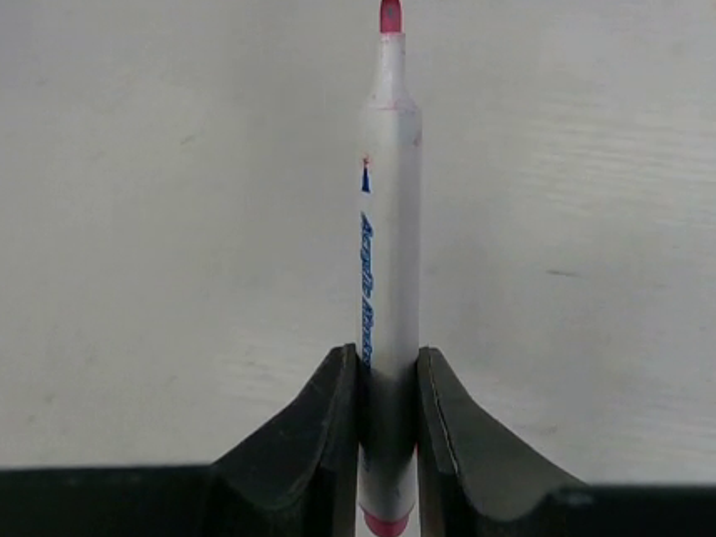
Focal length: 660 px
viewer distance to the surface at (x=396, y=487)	13.2 cm
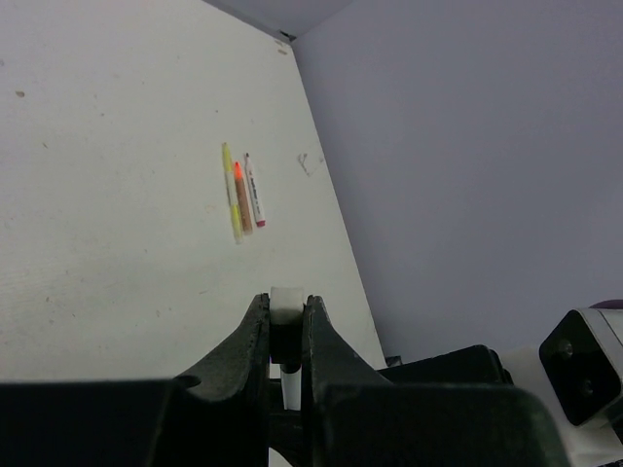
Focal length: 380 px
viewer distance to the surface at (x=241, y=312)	48.2 cm
